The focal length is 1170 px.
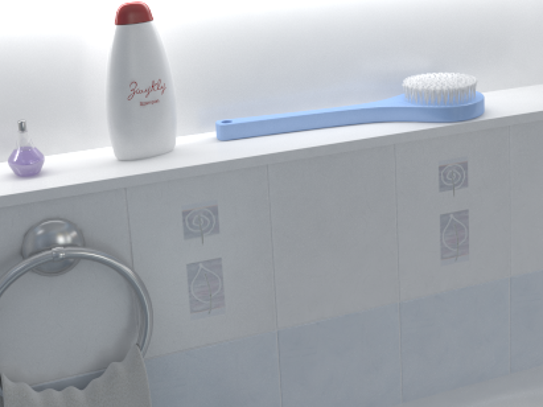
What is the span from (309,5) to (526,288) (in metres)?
0.73

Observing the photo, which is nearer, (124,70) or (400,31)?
(124,70)

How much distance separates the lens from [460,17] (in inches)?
93.7

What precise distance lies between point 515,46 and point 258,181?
700 mm

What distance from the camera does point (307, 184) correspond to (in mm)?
2149

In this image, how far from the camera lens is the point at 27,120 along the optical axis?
2.14 metres

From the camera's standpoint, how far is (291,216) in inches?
84.9

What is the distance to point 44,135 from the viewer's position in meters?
2.15

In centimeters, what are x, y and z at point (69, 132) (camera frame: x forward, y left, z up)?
(217, 36, 13)

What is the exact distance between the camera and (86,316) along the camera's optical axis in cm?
207

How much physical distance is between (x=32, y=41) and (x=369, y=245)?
0.71m

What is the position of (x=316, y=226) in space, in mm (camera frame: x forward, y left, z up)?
(2180, -84, -42)

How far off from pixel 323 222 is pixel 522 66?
619 mm

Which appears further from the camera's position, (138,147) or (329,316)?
(329,316)

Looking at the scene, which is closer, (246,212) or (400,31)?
(246,212)

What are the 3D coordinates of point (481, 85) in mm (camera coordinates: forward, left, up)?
(2442, -443, 250)

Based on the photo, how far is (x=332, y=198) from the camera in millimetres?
2175

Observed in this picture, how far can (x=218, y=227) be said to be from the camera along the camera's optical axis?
2111mm

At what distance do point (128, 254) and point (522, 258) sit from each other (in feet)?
2.66

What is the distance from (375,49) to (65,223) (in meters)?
0.72

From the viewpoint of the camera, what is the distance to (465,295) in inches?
92.2
